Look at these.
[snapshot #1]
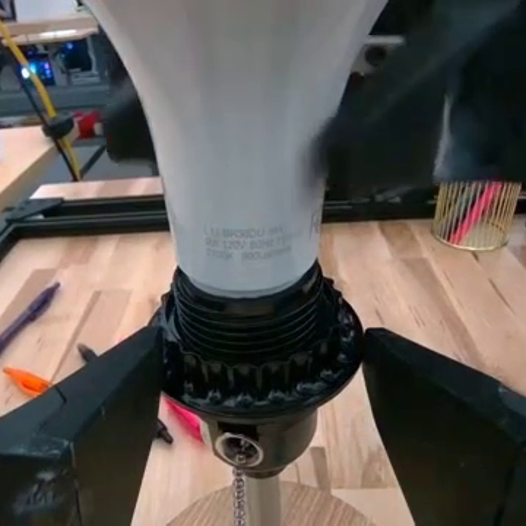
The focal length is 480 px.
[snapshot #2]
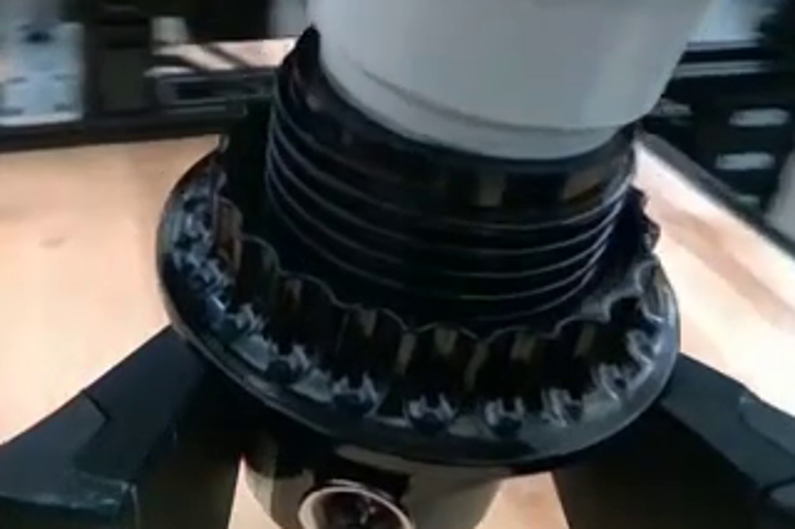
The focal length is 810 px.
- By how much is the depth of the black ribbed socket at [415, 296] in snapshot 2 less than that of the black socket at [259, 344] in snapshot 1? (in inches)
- 0.9 inches
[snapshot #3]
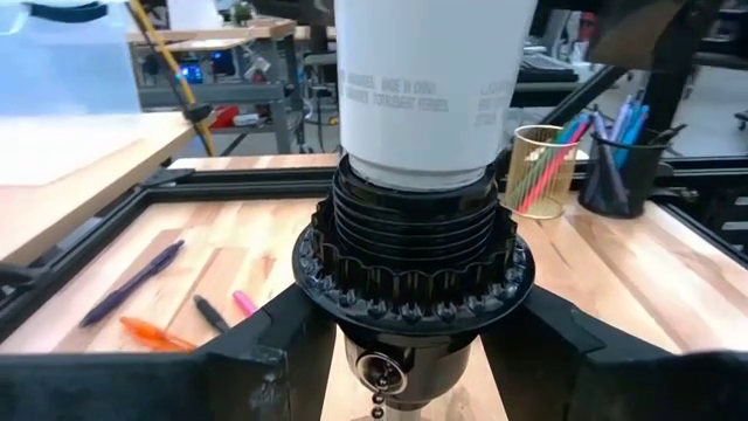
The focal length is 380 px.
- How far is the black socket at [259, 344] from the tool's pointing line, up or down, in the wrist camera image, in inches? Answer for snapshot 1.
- up 0.4 inches
